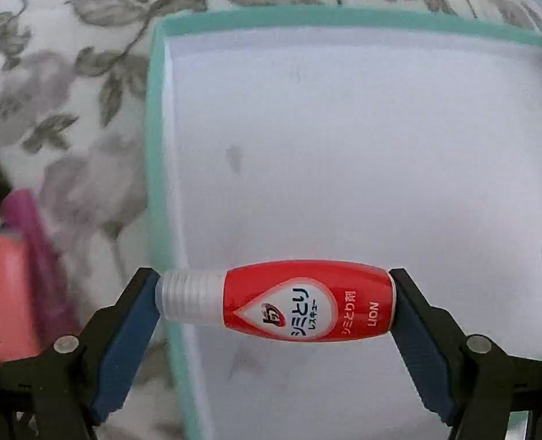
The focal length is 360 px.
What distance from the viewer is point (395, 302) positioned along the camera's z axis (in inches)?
3.84

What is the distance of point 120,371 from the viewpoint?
0.075m

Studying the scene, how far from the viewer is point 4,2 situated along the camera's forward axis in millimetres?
158

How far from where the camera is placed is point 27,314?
130 millimetres

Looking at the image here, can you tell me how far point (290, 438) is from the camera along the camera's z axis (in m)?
0.151

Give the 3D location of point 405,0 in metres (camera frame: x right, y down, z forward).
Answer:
(0.091, -0.144, 0.190)

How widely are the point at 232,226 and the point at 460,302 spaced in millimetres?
126

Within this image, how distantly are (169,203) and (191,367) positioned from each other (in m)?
0.075

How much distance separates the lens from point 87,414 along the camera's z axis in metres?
0.057

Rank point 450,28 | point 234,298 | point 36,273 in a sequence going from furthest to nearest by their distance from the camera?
point 450,28, point 36,273, point 234,298

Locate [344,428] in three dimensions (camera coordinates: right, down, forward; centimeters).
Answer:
(3.6, 10.6, 15.4)

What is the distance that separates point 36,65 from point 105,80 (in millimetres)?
52

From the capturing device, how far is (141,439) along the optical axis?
146 millimetres

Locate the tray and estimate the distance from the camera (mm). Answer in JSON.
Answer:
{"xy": [158, 154], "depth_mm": 137}

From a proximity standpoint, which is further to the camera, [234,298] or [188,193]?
[188,193]

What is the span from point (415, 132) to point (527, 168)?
0.089 meters

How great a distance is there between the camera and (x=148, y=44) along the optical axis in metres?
0.169

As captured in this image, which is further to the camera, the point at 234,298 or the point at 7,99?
the point at 7,99
